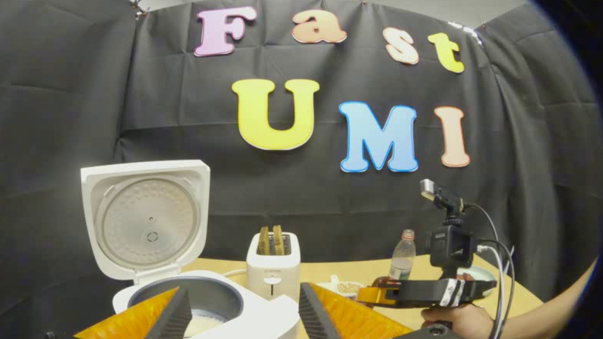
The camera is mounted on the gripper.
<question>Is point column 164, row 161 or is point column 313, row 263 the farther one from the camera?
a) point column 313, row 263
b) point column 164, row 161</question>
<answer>a</answer>
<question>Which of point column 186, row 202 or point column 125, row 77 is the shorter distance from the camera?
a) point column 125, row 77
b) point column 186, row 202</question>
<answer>b</answer>
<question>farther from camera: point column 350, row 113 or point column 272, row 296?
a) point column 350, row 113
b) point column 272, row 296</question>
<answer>a</answer>
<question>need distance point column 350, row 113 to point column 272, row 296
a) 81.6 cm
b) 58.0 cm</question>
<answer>a</answer>
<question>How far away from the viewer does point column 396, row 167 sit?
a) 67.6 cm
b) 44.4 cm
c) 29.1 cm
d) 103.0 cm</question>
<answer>d</answer>
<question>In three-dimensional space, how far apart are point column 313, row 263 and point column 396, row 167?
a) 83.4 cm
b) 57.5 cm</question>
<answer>b</answer>
